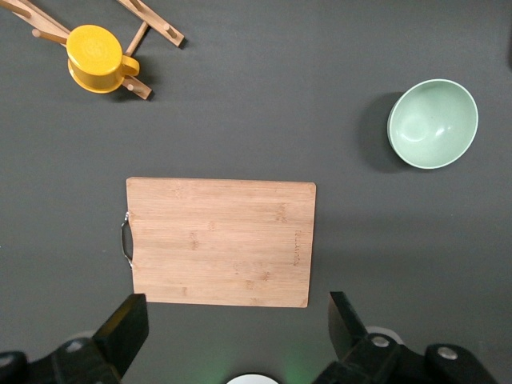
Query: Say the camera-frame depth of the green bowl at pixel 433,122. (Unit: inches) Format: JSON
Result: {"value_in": 20.2}
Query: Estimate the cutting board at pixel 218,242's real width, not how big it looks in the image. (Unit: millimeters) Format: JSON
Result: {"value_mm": 325}
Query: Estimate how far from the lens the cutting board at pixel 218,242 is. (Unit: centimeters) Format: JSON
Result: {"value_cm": 55.9}
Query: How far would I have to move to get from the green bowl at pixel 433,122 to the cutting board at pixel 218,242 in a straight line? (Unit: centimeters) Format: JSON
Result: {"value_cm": 42.0}
